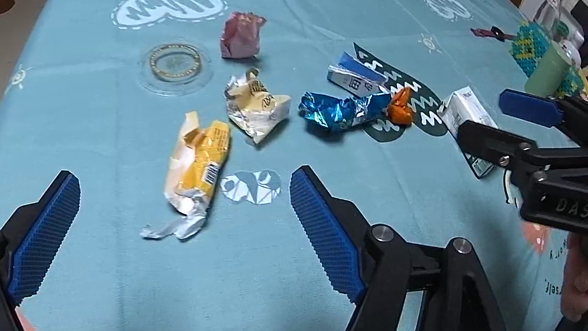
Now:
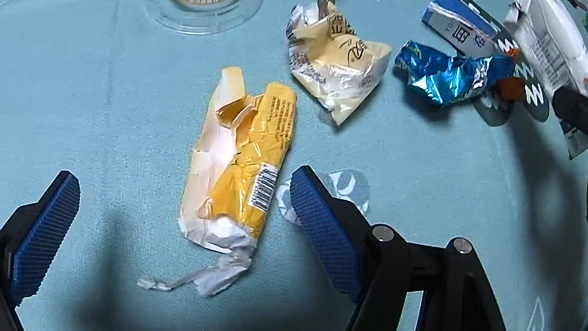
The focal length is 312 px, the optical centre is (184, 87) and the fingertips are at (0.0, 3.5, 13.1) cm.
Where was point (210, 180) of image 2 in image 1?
[181, 173]
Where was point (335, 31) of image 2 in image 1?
[254, 90]
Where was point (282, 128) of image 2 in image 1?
[221, 145]
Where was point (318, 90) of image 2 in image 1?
[244, 125]
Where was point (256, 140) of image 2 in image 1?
[206, 150]
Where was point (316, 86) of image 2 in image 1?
[243, 123]
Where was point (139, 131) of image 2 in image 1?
[135, 152]
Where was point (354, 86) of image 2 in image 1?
[265, 121]
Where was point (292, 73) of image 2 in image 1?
[229, 116]
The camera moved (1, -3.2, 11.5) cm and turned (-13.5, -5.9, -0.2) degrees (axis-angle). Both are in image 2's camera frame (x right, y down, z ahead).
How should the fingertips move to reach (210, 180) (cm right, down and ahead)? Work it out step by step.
Match in image 1: (181, 173)
Lens distortion: small
With the camera's turn undone = (181, 173) rotated by (13.5, 5.9, 0.2) degrees = (213, 98)
Parallax in y = 98 − 180 = -82 px
Pixels from centre = 98 − 87 = 11 px
Depth = (focal length × move down − pixels from centre × move ahead) / parallax = (312 × (-3.2) − 11 × 11.5) / (-82) = (-998.4 − 126.5) / (-82) = -1124.9 / (-82) = 13.7 cm
Right of the camera = (x − centre x) × depth / focal length = (210 − 184) × 13.7 / 312 = 1.1 cm
Down from the camera = (y − centre y) × depth / focal length = (180 − 87) × 13.7 / 312 = 4.1 cm
From the fingertips = (right, down, depth) − fingertips = (1.1, 4.1, 13.7) − (0.0, 3.5, 13.1) = (1.1, 0.6, 0.6) cm
Between the fingers? yes
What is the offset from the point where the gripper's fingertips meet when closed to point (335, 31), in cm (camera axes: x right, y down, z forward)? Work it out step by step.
Match in image 1: (254, 90)
Lens distortion: too large to triangulate
Depth ≈ 15.7 cm
Right of the camera ≈ 8.4 cm
Down from the camera ≈ -3.1 cm
From the fingertips = (right, down, depth) − fingertips = (8.4, -3.1, 15.7) − (0.0, 3.5, 13.1) = (8.4, -6.6, 2.6) cm
Between the fingers? no
